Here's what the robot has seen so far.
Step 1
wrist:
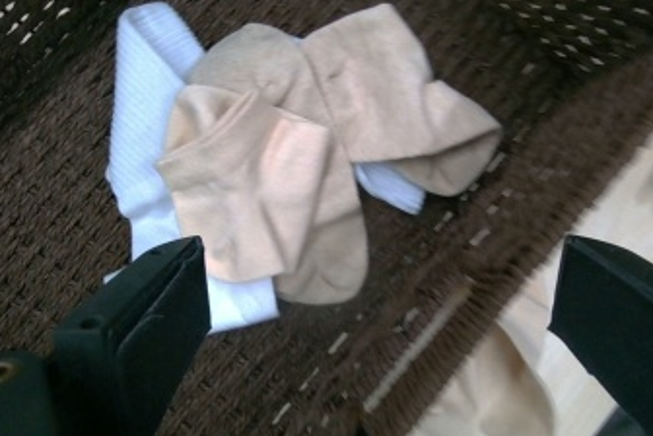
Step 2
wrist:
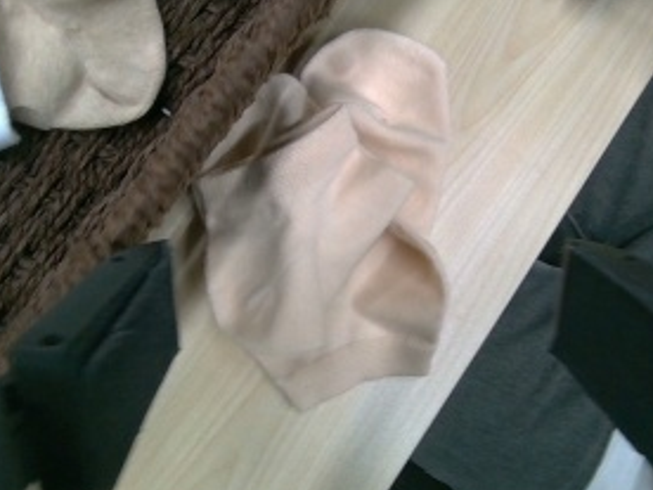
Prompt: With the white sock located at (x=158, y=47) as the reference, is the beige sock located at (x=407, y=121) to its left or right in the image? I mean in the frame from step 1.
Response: Right.

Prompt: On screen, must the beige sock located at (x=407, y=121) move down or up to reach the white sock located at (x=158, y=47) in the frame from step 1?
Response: Up.

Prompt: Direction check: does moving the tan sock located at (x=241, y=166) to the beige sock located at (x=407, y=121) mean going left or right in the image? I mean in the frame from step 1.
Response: Right.

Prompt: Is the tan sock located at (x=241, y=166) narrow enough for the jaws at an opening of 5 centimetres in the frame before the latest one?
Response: No.

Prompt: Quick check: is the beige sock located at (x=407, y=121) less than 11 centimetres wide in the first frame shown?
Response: Yes.

